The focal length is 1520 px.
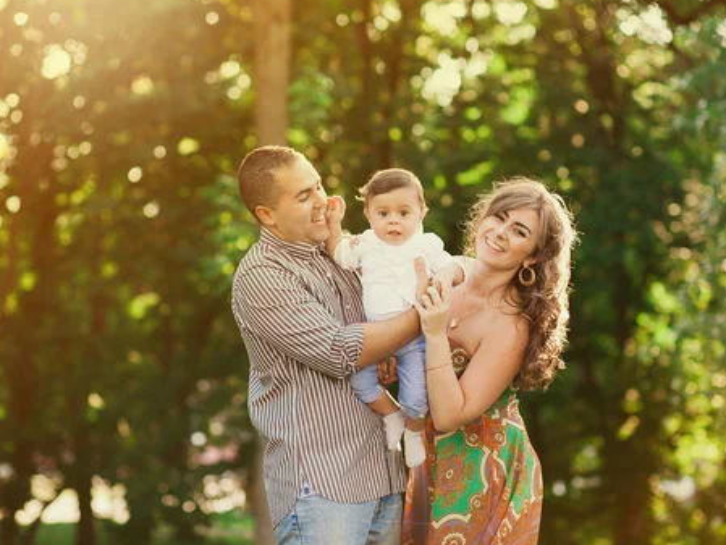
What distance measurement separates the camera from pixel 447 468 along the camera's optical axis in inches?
168

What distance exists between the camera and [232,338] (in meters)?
18.5

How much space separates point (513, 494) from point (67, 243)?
1672 centimetres

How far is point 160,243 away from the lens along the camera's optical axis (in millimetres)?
18271

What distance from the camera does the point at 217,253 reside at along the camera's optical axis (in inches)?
643

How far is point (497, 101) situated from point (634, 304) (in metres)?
3.02

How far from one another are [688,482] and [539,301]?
51.5ft

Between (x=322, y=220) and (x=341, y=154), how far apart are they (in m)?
12.7

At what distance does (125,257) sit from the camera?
18.8 metres

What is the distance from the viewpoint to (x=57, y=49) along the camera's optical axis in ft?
55.7

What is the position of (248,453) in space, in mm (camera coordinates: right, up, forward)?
(-1376, -2171, 18222)

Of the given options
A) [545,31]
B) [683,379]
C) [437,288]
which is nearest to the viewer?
[437,288]

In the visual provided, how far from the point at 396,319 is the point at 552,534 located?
50.1 feet

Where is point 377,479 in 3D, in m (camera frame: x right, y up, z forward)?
(0.04, -0.55, 4.03)

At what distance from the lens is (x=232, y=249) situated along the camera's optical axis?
14.6m

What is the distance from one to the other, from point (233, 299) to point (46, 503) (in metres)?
16.1

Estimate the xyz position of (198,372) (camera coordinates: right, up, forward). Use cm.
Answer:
(-199, -121, 1838)

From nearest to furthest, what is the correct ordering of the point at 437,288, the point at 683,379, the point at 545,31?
1. the point at 437,288
2. the point at 683,379
3. the point at 545,31

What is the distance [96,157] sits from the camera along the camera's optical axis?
17.7 m

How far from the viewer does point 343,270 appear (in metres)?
4.25

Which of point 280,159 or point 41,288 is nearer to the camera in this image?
point 280,159

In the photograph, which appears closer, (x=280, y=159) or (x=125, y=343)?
(x=280, y=159)

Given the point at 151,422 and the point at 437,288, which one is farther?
the point at 151,422
